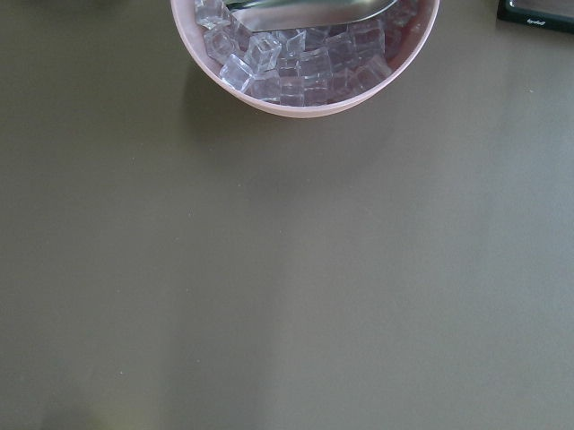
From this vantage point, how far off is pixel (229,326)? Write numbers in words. three hundred seventy-five millimetres
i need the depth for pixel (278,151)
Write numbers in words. three hundred eighty-nine millimetres
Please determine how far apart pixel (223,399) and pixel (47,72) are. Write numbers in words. three hundred fifty-six millimetres
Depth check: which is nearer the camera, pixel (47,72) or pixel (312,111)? pixel (312,111)
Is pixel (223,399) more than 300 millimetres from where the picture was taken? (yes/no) yes
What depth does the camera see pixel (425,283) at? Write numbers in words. three hundred seventy-two millimetres
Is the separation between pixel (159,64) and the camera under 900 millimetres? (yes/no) yes
